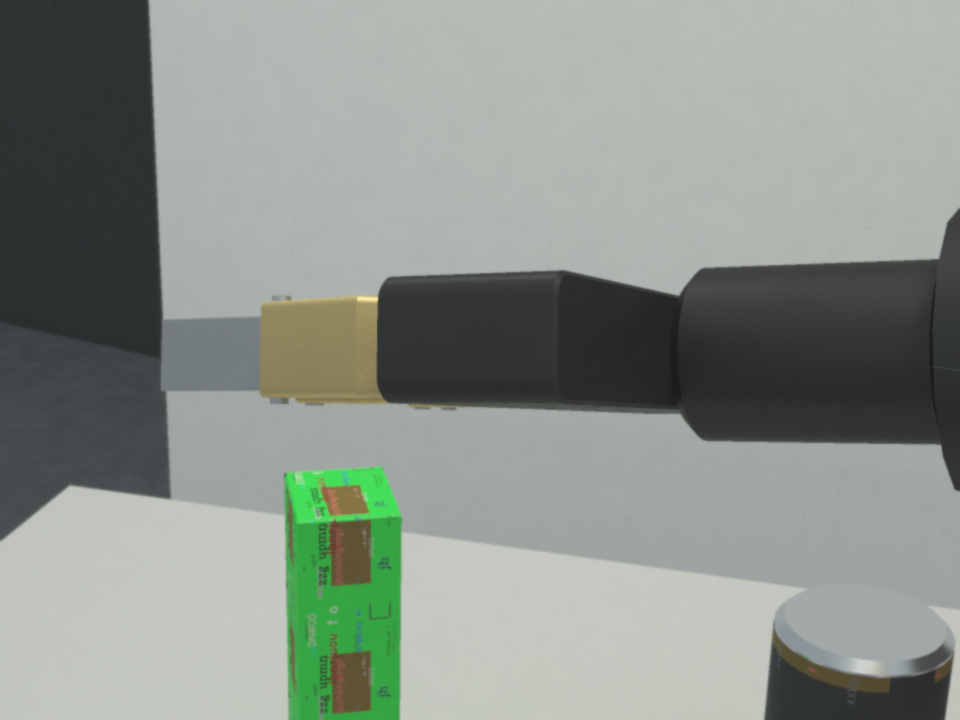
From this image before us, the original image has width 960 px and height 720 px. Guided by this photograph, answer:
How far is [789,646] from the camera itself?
26.25 inches

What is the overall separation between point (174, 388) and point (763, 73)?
681mm

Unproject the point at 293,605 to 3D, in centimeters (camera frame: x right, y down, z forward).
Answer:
(-7.3, 9.6, 63.7)

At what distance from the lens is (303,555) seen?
0.61 meters

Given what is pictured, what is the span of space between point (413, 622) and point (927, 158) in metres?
0.43

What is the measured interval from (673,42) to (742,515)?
32.5 centimetres

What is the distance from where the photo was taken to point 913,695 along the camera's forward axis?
2.140 ft

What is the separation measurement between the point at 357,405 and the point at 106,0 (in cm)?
284.0

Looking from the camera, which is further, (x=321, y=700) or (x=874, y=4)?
(x=874, y=4)

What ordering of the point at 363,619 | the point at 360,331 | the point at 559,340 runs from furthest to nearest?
the point at 363,619 → the point at 360,331 → the point at 559,340

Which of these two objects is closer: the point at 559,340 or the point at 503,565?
the point at 559,340

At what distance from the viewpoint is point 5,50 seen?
3.95 meters

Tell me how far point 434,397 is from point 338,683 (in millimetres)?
332

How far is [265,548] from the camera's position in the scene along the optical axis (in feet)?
3.19

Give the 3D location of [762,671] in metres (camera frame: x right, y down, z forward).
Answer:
(0.147, 0.163, 0.853)

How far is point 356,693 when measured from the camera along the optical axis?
2.088 feet

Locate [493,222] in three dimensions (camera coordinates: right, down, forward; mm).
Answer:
(9, -92, 1098)

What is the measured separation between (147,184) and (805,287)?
363.5 cm

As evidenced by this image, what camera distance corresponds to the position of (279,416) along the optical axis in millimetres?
1189

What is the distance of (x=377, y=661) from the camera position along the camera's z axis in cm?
63.4

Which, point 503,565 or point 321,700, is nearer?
point 321,700

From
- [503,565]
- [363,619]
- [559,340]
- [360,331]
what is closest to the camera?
[559,340]

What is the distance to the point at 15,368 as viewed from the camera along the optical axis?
391.6 centimetres
